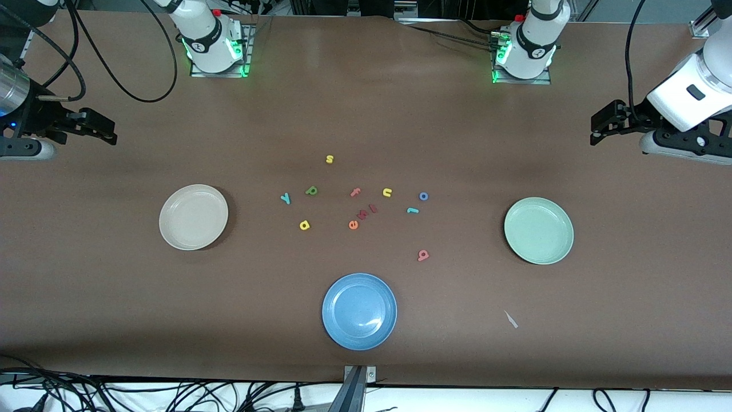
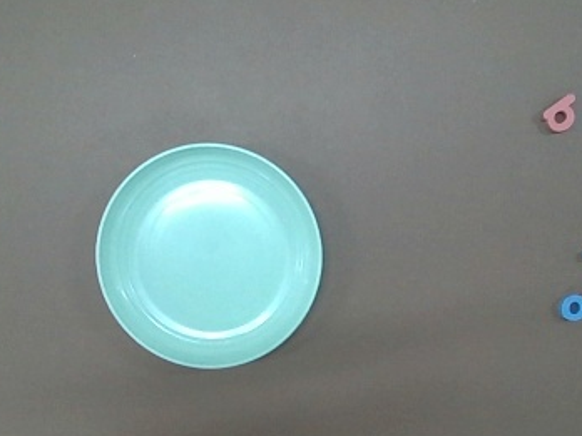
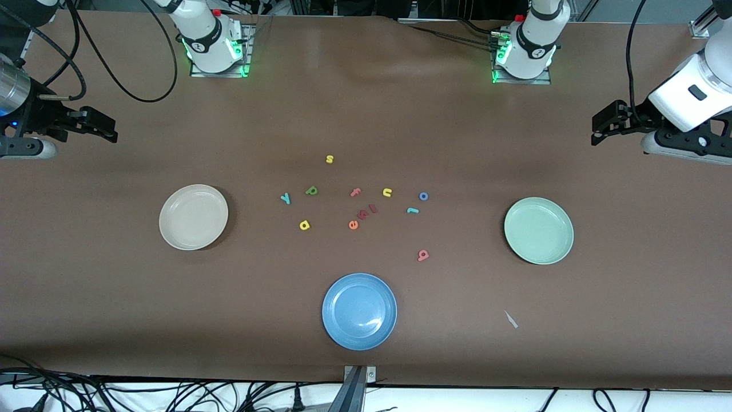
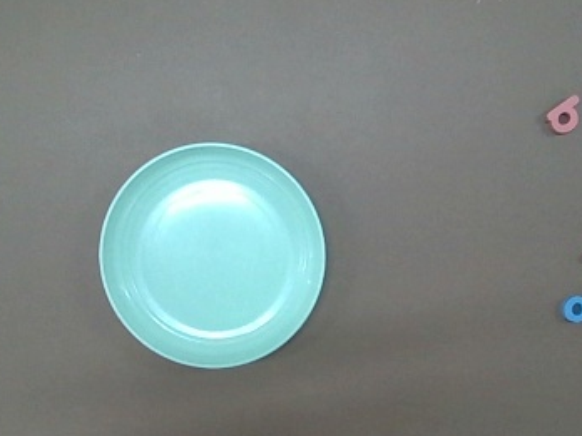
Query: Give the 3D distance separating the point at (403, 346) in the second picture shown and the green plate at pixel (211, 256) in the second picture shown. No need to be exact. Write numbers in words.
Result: twenty centimetres
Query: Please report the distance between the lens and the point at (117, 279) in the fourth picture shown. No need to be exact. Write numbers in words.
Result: fifty-seven centimetres
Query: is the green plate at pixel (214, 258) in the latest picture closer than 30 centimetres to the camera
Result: no
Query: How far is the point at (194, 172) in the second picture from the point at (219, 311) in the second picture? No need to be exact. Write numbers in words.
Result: thirteen centimetres
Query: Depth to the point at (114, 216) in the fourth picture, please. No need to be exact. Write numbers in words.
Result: fifty-six centimetres
